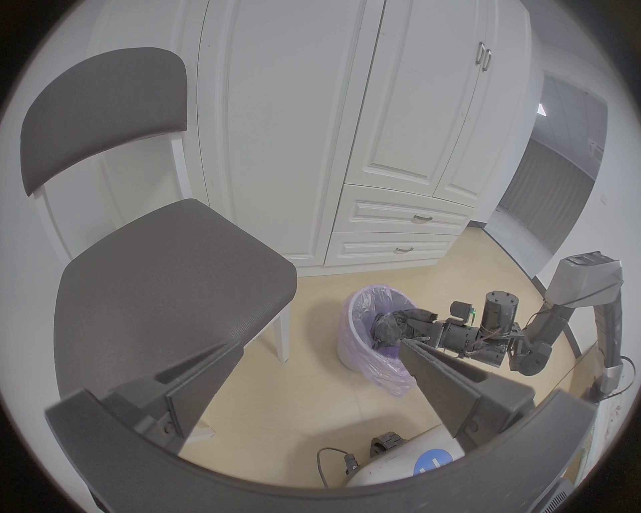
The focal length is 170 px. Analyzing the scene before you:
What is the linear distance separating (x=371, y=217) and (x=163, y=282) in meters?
0.615

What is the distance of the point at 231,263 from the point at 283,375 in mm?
448

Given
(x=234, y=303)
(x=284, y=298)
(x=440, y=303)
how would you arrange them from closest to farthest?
(x=234, y=303) → (x=284, y=298) → (x=440, y=303)

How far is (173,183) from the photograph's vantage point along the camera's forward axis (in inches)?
14.24

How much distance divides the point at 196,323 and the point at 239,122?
42.7cm

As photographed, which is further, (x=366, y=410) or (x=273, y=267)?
(x=366, y=410)

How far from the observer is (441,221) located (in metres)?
0.715

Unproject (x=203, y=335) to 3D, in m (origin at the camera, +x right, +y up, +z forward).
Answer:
(-0.120, -0.080, 0.146)

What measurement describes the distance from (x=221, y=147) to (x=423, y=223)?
80.0 cm

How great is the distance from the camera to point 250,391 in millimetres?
422

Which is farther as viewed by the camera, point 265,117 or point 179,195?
point 179,195

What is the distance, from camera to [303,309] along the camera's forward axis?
0.667 metres

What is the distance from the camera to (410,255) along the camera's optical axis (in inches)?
33.49

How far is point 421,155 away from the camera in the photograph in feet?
1.552

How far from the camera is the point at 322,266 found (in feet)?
2.477

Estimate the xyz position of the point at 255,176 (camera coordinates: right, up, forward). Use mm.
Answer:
(-175, 217, 427)

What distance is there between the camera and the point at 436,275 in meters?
0.954

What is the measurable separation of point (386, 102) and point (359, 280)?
2.323ft

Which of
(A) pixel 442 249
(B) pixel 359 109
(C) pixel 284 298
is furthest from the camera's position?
(A) pixel 442 249

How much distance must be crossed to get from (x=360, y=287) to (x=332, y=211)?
0.401 m

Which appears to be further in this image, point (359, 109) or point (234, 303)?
point (359, 109)

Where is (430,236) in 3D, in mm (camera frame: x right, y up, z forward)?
(555, 103, 777)

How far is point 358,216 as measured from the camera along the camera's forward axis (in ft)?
1.968
